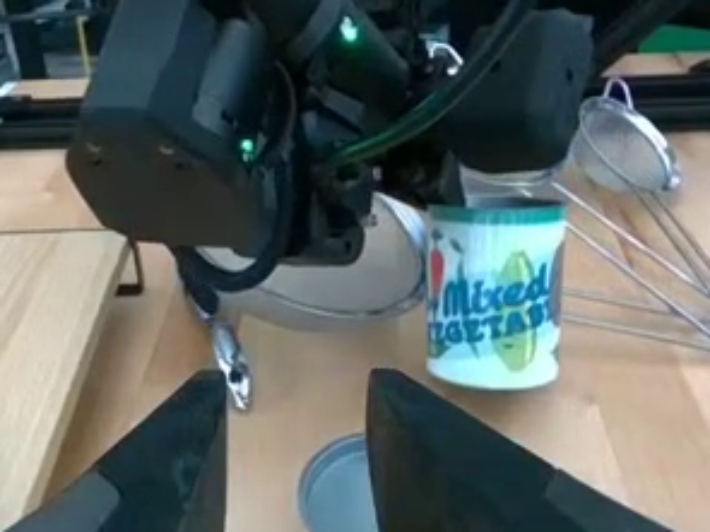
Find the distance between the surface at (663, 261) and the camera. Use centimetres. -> approx. 51.0 centimetres
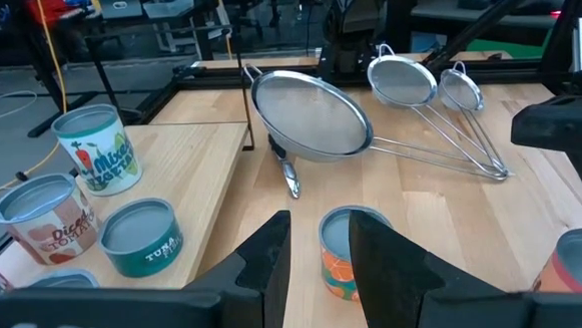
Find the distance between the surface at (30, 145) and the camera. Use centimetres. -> approx. 219.5 centimetres
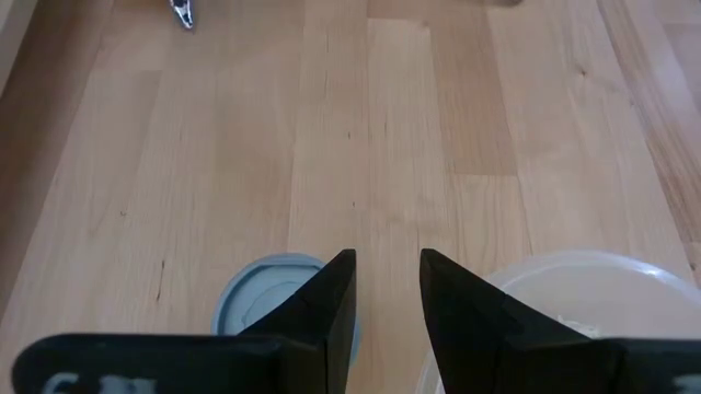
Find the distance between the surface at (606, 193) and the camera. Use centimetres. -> approx. 22.4 centimetres
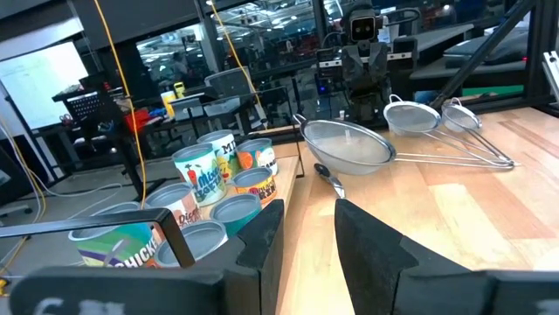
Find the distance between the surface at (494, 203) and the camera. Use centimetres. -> approx. 36.2 centimetres
